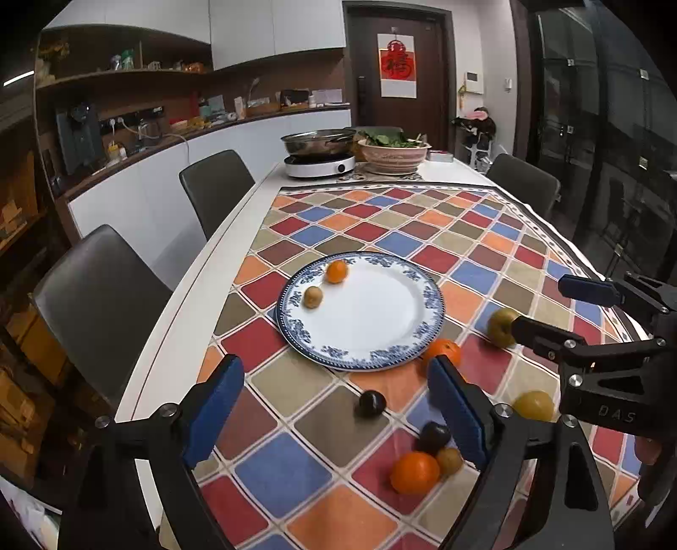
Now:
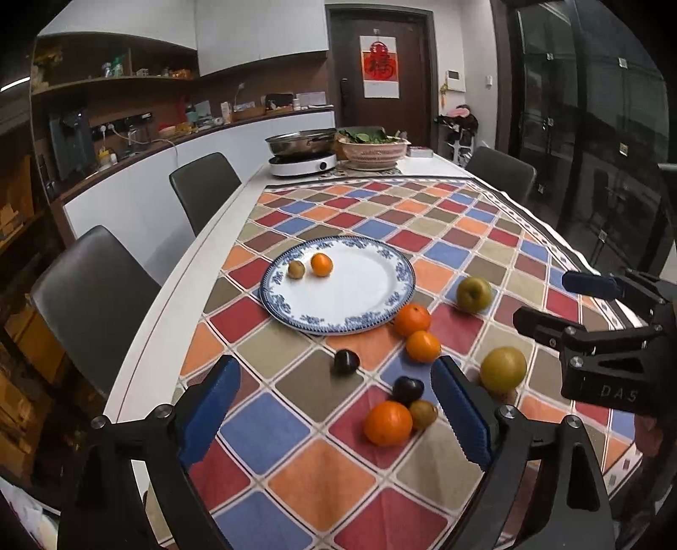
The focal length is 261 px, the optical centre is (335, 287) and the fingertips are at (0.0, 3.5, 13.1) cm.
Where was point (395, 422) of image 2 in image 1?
[424, 475]
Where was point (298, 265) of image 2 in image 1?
[318, 290]
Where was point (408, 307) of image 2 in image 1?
[439, 342]
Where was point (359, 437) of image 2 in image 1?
[383, 485]
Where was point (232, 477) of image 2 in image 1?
[249, 518]
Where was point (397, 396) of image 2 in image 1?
[424, 441]
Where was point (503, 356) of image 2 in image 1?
[532, 399]
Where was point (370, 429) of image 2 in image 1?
[397, 481]
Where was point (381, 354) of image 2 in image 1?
[408, 393]
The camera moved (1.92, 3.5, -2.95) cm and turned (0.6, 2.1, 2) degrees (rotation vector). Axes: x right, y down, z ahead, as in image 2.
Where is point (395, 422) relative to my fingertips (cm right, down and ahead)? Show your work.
Same point in image 1: (424, 475)
Lens distortion: too large to triangulate
Estimated depth ~ 18.1 cm
Right of the camera ~ 4.7 cm
Down from the camera ~ 10.5 cm
Offset = (right, down, depth) - fingertips = (4.7, 10.5, 18.1) - (0.0, 3.5, 13.1) = (4.7, 7.0, 5.0) cm
Between the fingers? no
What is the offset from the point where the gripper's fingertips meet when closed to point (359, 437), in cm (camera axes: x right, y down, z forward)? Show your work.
Same point in image 1: (383, 485)
Lens distortion: too large to triangulate
Estimated depth ~ 20.3 cm
Right of the camera ~ 2.1 cm
Down from the camera ~ 13.3 cm
Offset = (right, down, depth) - fingertips = (2.1, 13.3, 20.3) - (0.0, 3.5, 13.1) = (2.1, 9.8, 7.2) cm
Between the fingers? no
